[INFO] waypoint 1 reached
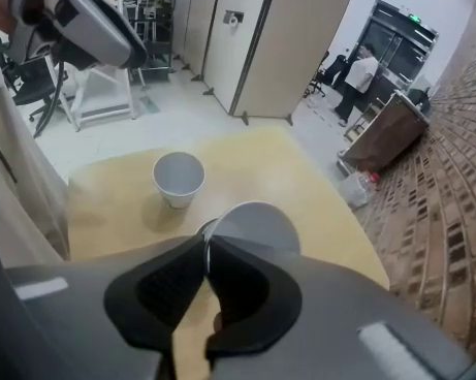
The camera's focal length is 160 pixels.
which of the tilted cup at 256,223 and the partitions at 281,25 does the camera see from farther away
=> partitions
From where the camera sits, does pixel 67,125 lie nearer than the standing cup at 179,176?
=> no
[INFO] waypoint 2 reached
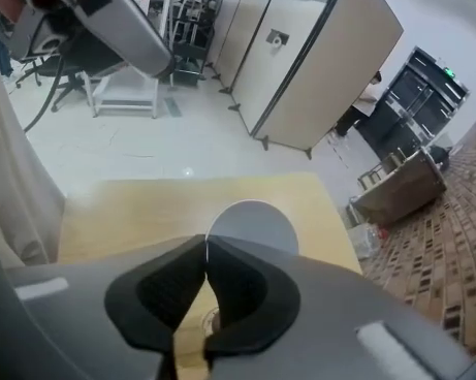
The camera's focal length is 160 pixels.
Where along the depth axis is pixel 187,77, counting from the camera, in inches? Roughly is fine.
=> 64
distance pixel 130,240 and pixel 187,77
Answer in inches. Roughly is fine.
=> 85
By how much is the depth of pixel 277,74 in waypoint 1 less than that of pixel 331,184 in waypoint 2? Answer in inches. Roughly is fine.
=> 24
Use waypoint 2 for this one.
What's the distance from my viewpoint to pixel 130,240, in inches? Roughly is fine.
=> 8
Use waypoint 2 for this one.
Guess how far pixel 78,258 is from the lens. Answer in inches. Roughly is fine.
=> 6
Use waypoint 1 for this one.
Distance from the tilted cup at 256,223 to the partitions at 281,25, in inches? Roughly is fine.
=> 62
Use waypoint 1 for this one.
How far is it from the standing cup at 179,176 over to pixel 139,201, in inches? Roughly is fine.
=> 4
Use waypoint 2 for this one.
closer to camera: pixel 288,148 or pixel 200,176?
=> pixel 200,176
